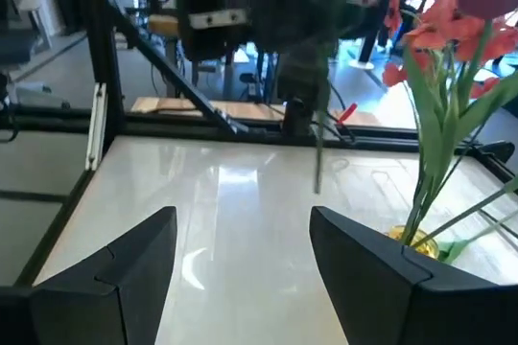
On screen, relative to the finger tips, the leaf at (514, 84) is higher.
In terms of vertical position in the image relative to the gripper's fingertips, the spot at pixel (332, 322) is further down.
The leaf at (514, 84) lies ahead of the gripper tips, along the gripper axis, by 11.4 cm.
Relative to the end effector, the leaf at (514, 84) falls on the right.
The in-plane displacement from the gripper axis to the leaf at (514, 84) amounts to 18.1 cm right and 3.7 cm up.
